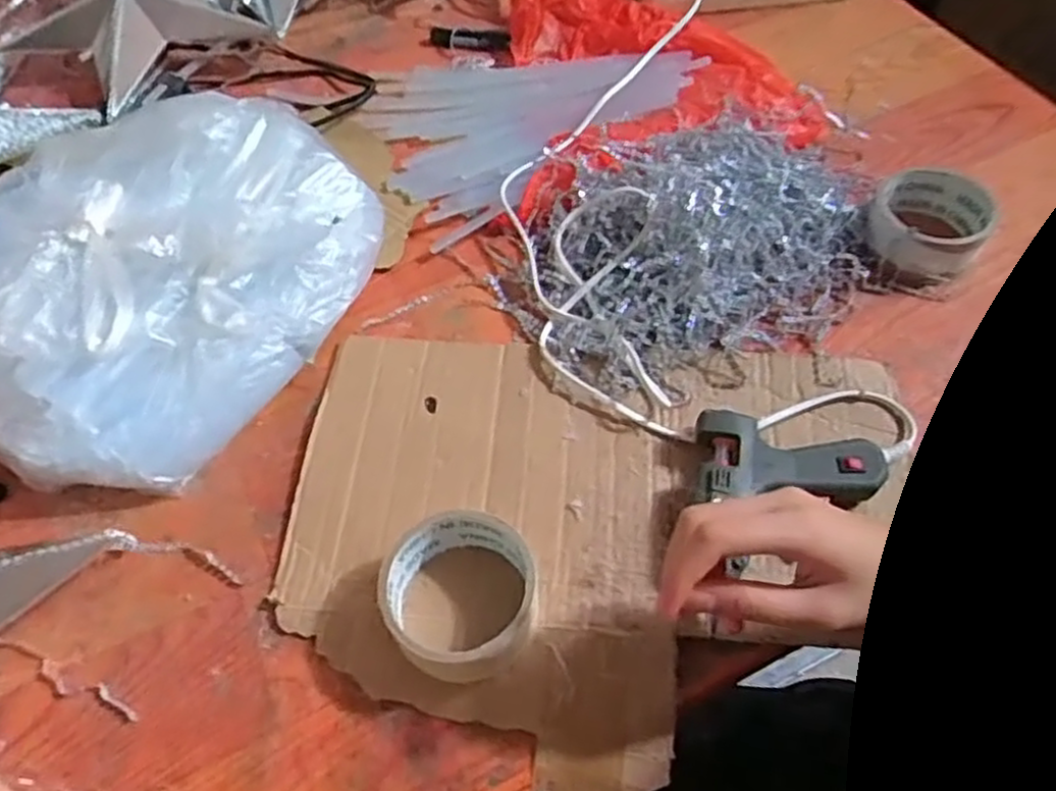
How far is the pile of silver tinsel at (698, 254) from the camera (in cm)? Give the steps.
Edges: (565, 252), (860, 254)
Actual size: about 21.9 cm
Apparent size = sqrt((860 - 565)^2 + (254 - 252)^2) = 295 px
Focal length: about 750 px
Depth = focal length * actual size / apparent size = 750 * 21.9 / 295 = 55.7 cm
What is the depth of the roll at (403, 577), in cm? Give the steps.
Edges: (457, 510), (457, 683)
Actual size: about 9.6 cm
Apparent size = 683 - 510 = 173 px
Depth = focal length * actual size / apparent size = 750 * 9.6 / 173 = 41.6 cm
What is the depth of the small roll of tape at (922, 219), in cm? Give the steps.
Edges: (864, 224), (996, 224)
Actual size: about 10.2 cm
Apparent size = 996 - 864 = 132 px
Depth = focal length * actual size / apparent size = 750 * 10.2 / 132 = 58.0 cm
